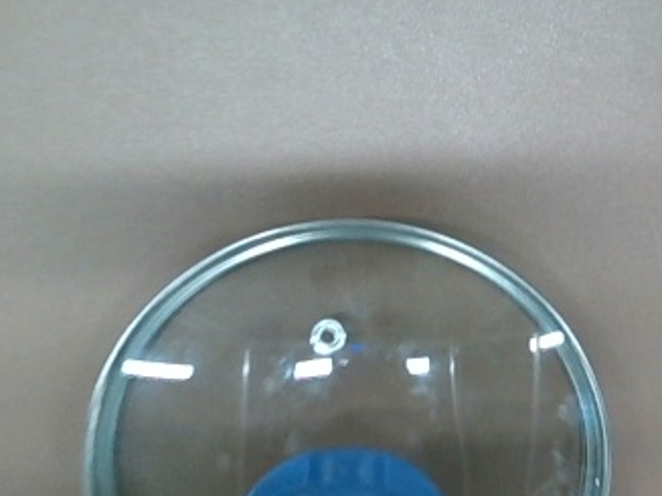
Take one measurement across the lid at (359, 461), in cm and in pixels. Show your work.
True size ≈ 17.3 cm
Endpoints: (86, 461), (608, 461)
Size in pixels = 608 − 86 = 522 px
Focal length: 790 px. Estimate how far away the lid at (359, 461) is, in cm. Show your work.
Distance = focal length × true size ÷ size in pixels = 790 × 17.3 ÷ 522 = 26.2 cm
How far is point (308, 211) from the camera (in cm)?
24.5
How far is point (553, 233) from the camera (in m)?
0.253
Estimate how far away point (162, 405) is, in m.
0.253
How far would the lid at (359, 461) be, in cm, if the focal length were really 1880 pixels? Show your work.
Distance = focal length × true size ÷ size in pixels = 1880 × 17.3 ÷ 522 = 62.3 cm
